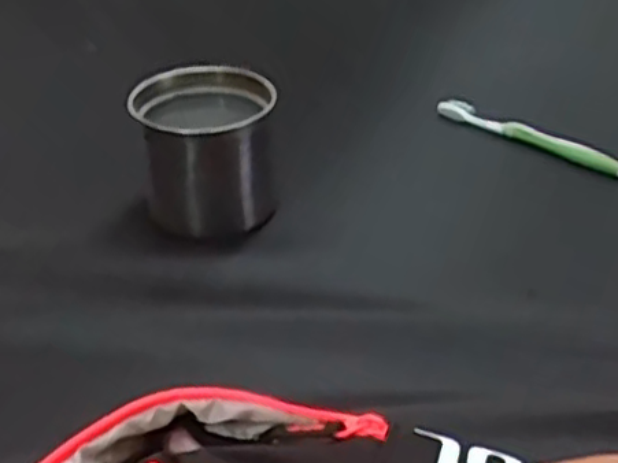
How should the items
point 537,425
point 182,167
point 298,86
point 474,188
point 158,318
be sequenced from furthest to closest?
point 298,86
point 474,188
point 182,167
point 158,318
point 537,425

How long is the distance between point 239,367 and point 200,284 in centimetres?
8.6

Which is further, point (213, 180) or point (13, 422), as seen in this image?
point (213, 180)

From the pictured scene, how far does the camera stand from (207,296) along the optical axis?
54.7 cm

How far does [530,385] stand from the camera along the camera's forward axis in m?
0.482

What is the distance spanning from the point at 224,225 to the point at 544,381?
253 mm

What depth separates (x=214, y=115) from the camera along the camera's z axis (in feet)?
2.077

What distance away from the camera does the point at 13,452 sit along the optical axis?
46.2 cm

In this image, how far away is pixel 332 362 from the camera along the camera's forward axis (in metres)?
0.489

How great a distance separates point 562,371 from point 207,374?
210 millimetres

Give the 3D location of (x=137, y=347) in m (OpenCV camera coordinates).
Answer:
(-0.104, 0.070, 0.512)

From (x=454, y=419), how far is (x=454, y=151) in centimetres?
41.0

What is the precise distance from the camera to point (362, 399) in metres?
0.478

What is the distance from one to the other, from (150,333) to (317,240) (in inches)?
20.97

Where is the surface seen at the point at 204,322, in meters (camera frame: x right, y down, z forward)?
(-0.065, 0.057, 0.525)

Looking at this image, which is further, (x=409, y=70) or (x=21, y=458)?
(x=409, y=70)

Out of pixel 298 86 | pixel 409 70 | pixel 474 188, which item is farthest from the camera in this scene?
pixel 298 86

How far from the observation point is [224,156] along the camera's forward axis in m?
0.589

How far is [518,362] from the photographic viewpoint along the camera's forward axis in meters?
0.502

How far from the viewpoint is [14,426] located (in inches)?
18.74

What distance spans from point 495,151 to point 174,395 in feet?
1.528

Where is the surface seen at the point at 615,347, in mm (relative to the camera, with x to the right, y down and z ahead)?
(189, 71, 511)

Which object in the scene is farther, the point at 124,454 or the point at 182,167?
the point at 182,167
